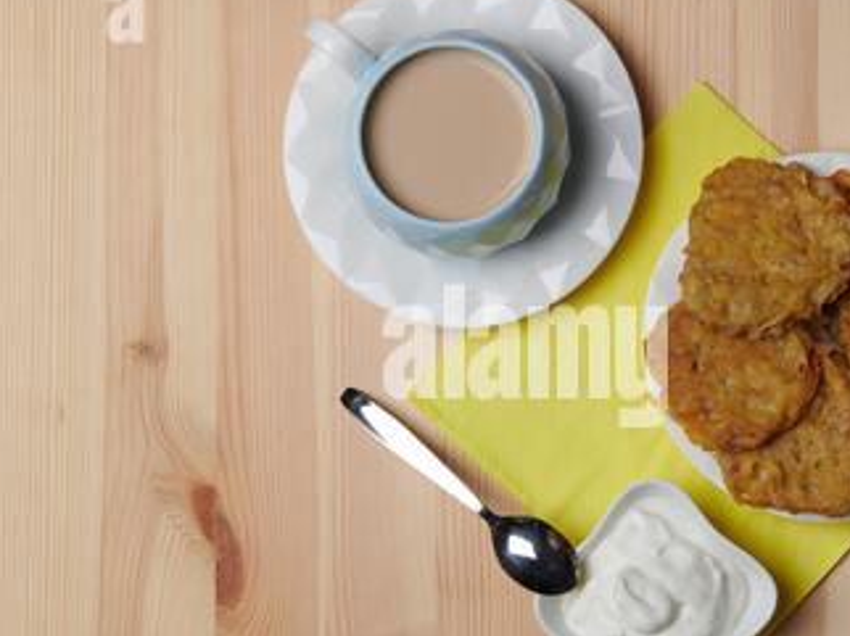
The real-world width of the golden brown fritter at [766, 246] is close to 7.8 centimetres.
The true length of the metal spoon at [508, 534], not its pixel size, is 14.0 centimetres.
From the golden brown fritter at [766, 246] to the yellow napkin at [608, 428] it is 11.9 centimetres.
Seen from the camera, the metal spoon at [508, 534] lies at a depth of 91.3 centimetres.
